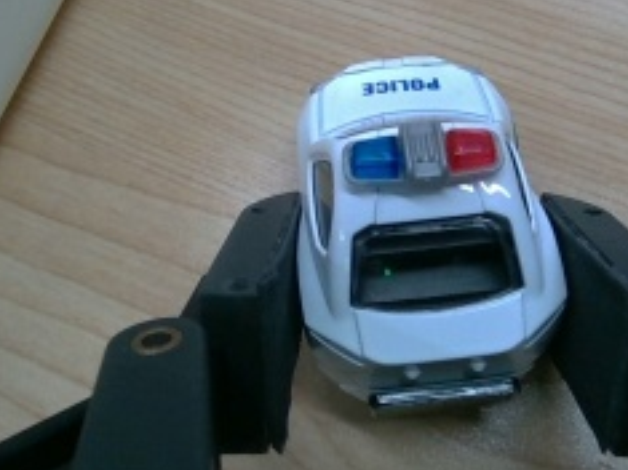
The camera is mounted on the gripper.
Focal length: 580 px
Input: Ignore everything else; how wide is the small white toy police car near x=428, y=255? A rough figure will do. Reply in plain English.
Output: Just about 34 mm.
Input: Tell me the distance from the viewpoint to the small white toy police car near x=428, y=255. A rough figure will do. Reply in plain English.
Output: 77 mm from the camera.
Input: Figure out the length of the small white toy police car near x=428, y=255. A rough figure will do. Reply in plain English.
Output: 54 mm end to end.
